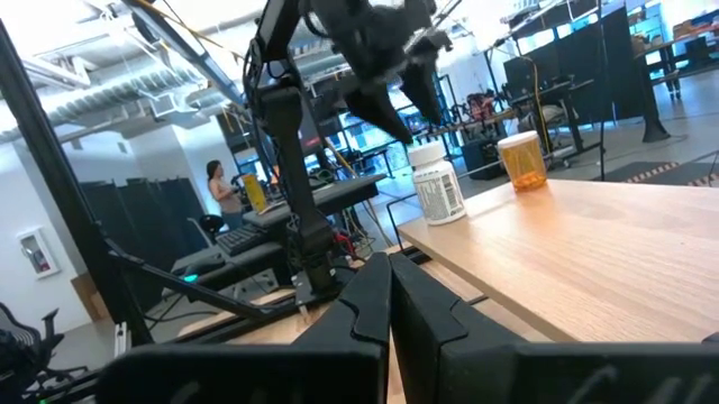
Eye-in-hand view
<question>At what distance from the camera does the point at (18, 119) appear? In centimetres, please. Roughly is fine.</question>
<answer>That's 60 centimetres.</answer>
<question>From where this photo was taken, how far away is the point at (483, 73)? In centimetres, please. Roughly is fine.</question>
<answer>Maybe 441 centimetres.</answer>
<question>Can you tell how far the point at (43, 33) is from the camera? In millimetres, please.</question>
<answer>3166 millimetres or so.</answer>
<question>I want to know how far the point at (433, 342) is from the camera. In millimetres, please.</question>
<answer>Looks like 64 millimetres.</answer>
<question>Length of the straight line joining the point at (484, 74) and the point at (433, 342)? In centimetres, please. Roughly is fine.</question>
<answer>Somewhere around 488 centimetres.</answer>
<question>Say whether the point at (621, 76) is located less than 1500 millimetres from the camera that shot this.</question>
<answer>No</answer>
